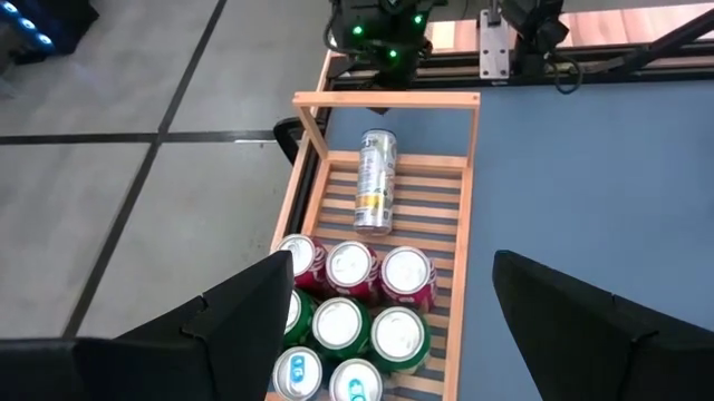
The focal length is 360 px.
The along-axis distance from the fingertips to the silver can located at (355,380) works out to 17.0 centimeters.
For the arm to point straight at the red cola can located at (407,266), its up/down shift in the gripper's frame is 14.7 centimeters down.
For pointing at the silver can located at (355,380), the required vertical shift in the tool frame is down.
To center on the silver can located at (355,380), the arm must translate left.
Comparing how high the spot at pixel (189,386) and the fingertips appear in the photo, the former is lower.
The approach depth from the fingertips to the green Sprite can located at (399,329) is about 20.9 centimeters.
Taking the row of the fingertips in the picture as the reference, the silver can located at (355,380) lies below it.
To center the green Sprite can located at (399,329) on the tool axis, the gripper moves 3.0 centimeters to the right and 19.3 centimeters down.
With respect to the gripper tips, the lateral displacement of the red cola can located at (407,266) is 4.2 centimeters to the right.
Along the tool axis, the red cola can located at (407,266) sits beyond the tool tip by 25.8 centimeters.
